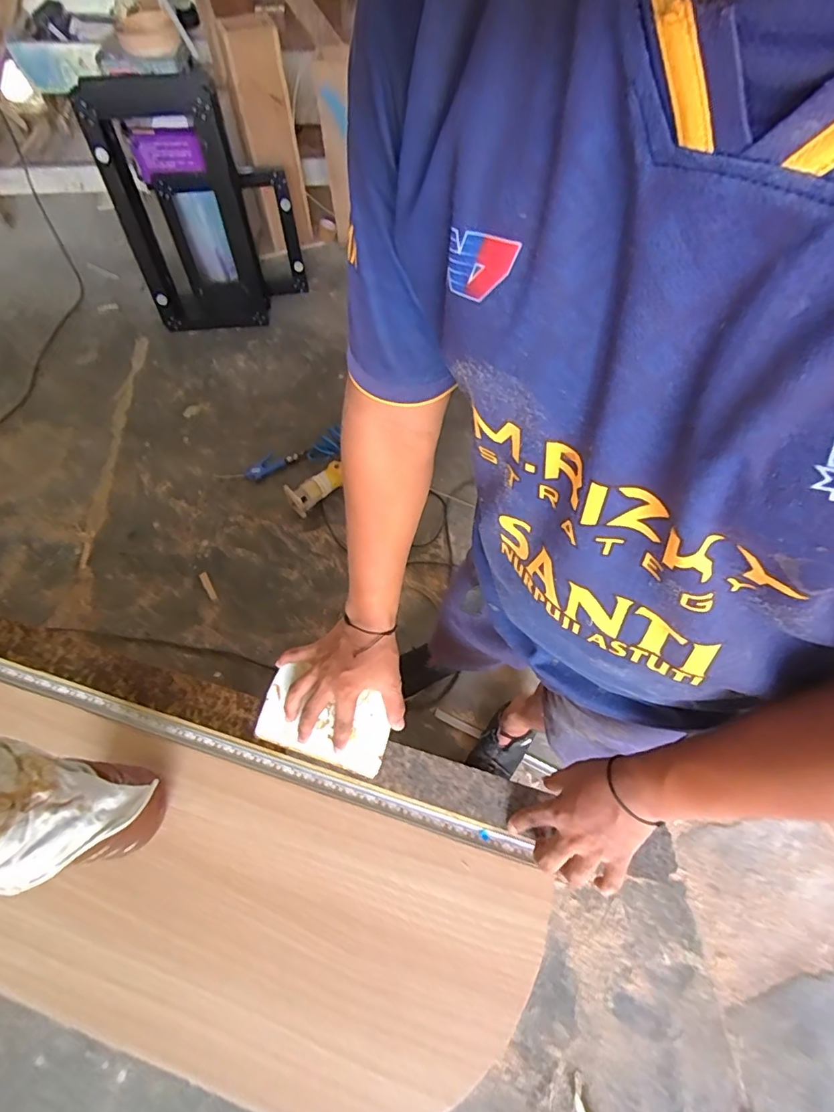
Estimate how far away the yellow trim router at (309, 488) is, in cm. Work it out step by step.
Edges: (290, 504), (342, 476)
Real span ~ 17.6 cm
Span in the image = sqrt((342 - 290)**2 + (504 - 476)**2) = 59 px
Focal length ~ 490 px
Distance = focal length * real span / span in the image = 490 * 17.6 / 59 = 146.2 cm
